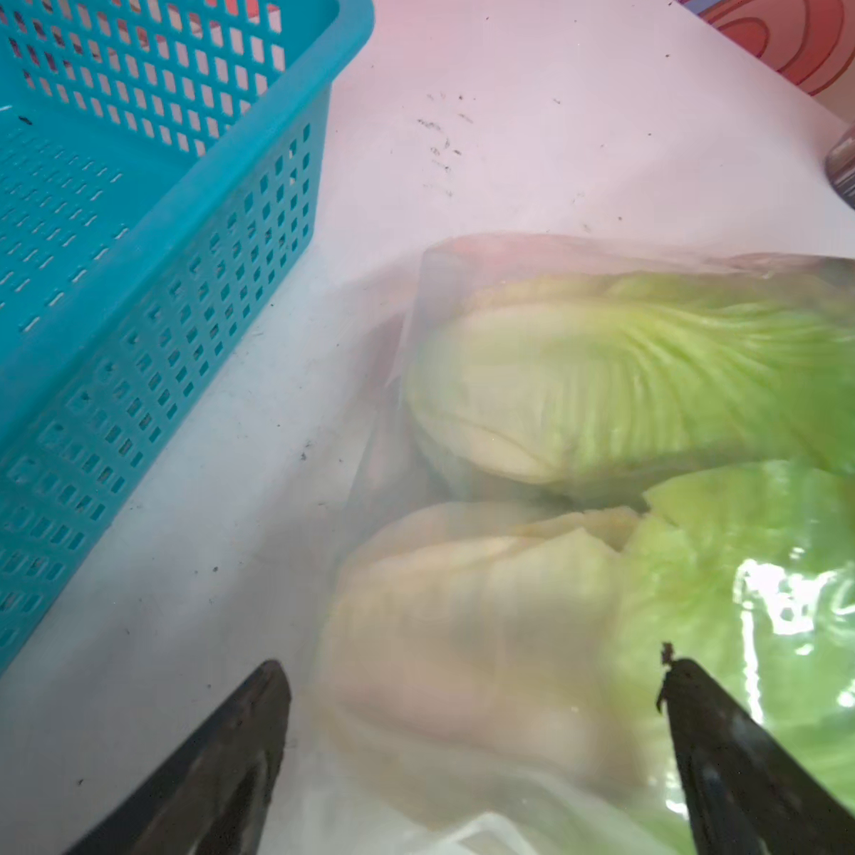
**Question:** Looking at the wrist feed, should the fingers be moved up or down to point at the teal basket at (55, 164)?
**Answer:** Up.

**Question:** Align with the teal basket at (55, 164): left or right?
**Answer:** Left.

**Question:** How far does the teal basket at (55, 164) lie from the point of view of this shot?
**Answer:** 0.267 metres.

